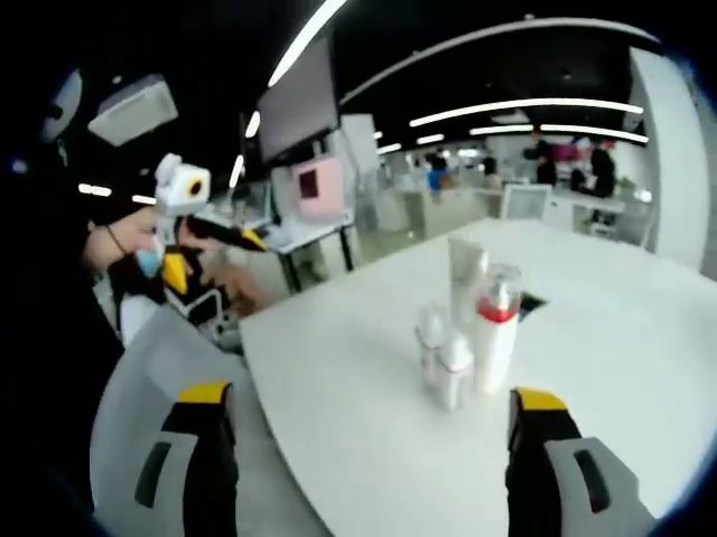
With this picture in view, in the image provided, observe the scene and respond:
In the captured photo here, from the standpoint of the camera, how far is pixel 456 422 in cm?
23.1

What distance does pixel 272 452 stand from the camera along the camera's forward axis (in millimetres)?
229

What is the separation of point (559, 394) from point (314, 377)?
36.0cm

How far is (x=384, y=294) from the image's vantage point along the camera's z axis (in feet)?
1.829

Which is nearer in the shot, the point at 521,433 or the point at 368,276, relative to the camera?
the point at 521,433

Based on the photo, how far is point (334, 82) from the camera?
1.556 ft

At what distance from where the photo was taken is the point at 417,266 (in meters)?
0.679

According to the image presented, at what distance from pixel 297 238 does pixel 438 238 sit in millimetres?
526

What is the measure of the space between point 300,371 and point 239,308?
1.490 meters

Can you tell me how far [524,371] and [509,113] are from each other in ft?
18.091

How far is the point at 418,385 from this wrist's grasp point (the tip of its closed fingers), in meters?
0.198

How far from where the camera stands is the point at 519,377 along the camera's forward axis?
26.1 cm

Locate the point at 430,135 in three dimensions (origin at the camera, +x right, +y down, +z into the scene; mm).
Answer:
(1364, -3435, 4796)

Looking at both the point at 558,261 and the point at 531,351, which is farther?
the point at 558,261

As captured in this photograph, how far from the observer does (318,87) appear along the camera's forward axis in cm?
51.3

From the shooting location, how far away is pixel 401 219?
367.0cm

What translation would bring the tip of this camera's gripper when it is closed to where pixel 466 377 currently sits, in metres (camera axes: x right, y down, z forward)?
(0.086, 0.046, 0.092)

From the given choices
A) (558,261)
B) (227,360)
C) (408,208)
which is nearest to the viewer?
(227,360)

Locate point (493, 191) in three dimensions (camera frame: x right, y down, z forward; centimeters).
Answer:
(128.8, -94.7, 219.6)

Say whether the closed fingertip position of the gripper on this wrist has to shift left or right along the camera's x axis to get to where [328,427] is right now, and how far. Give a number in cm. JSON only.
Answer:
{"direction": "left", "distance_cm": 6.7}

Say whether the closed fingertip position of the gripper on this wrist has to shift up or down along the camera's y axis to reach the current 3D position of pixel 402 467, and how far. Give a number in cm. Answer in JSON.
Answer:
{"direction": "down", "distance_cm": 14.2}

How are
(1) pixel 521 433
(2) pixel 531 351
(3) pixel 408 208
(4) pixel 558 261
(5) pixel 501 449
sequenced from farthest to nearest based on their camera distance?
(3) pixel 408 208 > (4) pixel 558 261 > (2) pixel 531 351 > (5) pixel 501 449 > (1) pixel 521 433

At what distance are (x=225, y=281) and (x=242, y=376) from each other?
1.424 metres

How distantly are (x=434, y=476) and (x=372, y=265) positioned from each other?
627 mm

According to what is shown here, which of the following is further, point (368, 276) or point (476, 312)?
point (368, 276)

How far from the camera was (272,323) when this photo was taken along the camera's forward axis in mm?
519

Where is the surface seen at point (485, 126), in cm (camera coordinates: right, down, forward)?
(246.8, -337.4, 400.5)
